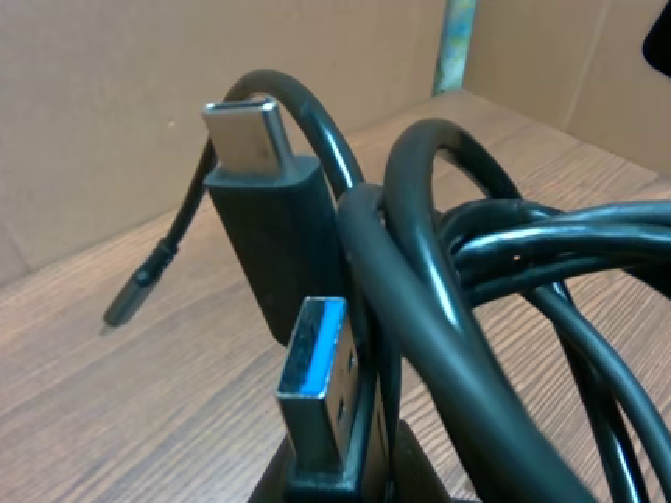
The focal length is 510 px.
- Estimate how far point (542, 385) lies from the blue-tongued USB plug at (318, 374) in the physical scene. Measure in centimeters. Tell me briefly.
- Looks like 44.2 centimetres.
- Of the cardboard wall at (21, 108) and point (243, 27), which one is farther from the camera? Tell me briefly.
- Point (243, 27) lies farther out.
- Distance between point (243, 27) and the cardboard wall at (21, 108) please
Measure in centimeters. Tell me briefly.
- They're about 24.7 centimetres apart.
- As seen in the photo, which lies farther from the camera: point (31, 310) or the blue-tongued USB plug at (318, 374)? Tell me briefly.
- Point (31, 310) is the farther one.
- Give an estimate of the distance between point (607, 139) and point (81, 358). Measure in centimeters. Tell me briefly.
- Close to 76.0 centimetres.
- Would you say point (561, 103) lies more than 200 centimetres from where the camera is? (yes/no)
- no
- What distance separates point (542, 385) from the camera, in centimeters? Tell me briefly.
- Close to 44.7 centimetres.
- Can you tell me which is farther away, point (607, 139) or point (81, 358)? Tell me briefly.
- Point (607, 139), by depth.
